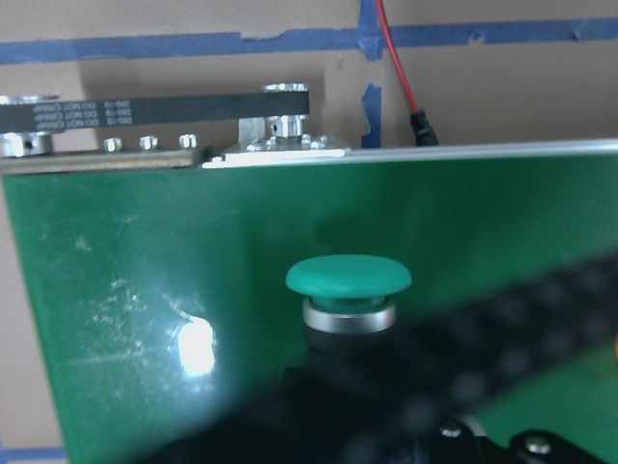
The depth of the point at x=104, y=28 is 22 cm.
Behind the point at x=160, y=380, at a greater camera distance, sits the point at x=426, y=120, by 4 cm.
Looking through the camera, the point at x=16, y=66 is about 22 cm away.
From the point at x=16, y=66 to the point at x=27, y=403 it is 20 cm.
The range offset of the point at x=370, y=130 beyond the point at x=85, y=409 is 4 cm.
The point at x=27, y=403 sits 28 cm from the camera.
